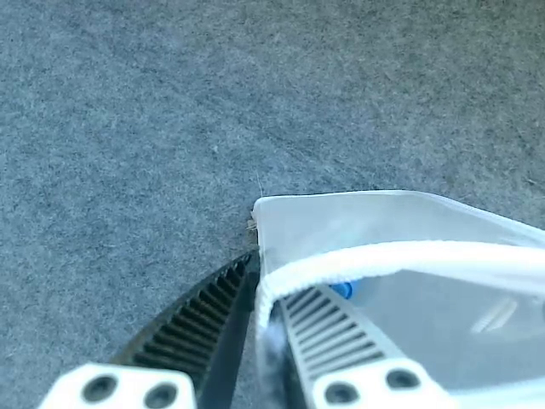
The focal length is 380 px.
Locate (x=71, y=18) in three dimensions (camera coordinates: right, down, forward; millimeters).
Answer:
(-137, -127, 262)

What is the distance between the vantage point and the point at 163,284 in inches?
9.40

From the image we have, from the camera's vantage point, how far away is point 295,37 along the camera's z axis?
267 mm

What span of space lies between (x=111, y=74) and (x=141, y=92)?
24mm

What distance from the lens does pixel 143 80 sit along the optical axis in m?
0.258

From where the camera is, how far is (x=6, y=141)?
0.811 feet

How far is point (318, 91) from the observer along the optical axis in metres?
0.262

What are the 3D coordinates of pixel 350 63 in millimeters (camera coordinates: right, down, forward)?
(53, -98, 266)

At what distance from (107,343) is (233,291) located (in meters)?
0.151

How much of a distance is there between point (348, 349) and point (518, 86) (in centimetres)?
26.1

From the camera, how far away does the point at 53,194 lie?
244 mm

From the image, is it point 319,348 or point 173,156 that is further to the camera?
point 173,156

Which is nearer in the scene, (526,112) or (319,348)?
(319,348)

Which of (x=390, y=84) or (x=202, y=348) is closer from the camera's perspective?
(x=202, y=348)

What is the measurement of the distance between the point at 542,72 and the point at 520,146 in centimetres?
6.0

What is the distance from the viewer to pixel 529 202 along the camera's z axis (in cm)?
25.7

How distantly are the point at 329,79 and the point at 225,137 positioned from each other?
82 millimetres

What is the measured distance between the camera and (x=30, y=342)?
0.230m

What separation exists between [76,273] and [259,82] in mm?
169

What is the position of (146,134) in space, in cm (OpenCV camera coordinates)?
(-8.3, -4.7, 25.2)

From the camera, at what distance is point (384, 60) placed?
267mm
